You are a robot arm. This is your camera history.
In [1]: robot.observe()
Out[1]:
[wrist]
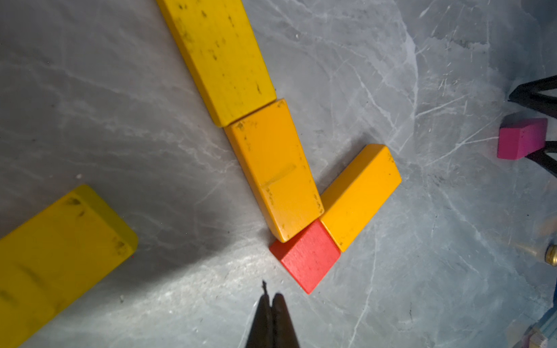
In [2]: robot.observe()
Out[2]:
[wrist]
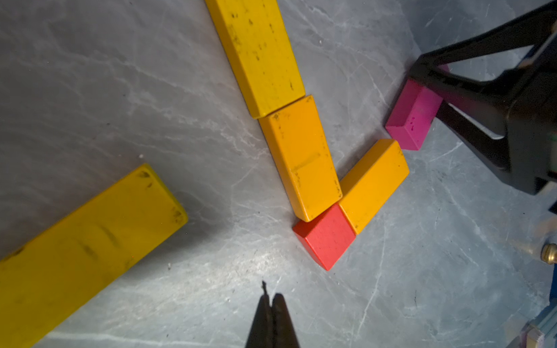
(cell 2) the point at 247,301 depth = 13.6cm
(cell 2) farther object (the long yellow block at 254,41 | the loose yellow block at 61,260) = the long yellow block
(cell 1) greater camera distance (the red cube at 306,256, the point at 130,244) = the red cube at 306,256
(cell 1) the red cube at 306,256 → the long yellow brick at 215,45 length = 10.5cm
